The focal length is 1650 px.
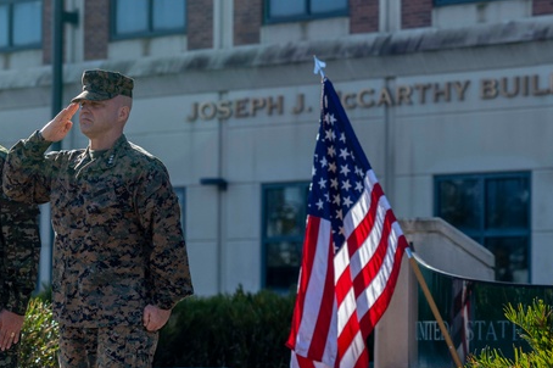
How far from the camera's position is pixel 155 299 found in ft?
22.7

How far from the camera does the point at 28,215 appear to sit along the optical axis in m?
7.38

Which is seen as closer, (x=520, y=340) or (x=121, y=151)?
(x=121, y=151)

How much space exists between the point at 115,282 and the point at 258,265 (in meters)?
17.9

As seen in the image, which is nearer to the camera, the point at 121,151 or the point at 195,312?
the point at 121,151

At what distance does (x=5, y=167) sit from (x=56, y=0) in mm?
17452

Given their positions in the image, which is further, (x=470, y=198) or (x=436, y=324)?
(x=470, y=198)

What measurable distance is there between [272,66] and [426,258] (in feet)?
37.7

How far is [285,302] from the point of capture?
17635 millimetres

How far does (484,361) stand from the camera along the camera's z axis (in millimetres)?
7390

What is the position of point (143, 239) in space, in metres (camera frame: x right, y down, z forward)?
(-0.57, 0.23, 6.97)

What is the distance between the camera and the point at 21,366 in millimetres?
9614

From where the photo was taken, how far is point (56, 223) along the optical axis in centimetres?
703

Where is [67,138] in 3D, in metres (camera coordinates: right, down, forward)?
(-3.33, -0.73, 26.27)

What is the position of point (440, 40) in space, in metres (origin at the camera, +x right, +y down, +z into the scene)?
(2.26, -1.97, 22.88)

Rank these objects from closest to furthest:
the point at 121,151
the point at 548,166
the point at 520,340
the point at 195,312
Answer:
the point at 121,151 < the point at 520,340 < the point at 195,312 < the point at 548,166

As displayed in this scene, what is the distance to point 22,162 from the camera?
23.0ft

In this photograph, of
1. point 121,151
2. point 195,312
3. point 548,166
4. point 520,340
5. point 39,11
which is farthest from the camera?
point 39,11

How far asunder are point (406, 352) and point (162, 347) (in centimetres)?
457

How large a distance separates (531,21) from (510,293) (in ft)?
38.0

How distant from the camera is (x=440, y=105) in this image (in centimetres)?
2305

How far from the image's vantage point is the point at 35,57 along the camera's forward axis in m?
27.2

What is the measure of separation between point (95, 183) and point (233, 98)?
18.1 m
